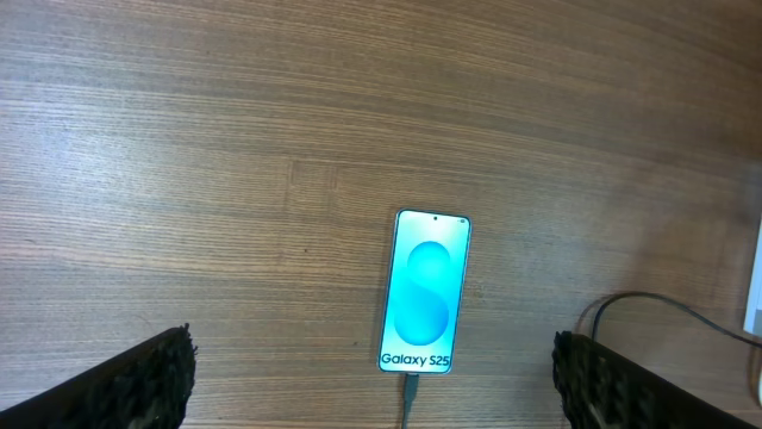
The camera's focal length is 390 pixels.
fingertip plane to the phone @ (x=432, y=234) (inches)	9.1
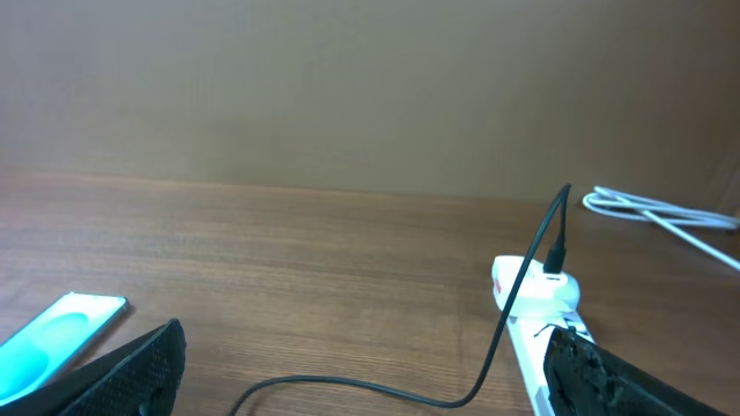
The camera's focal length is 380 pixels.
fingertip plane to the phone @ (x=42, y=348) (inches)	6.2
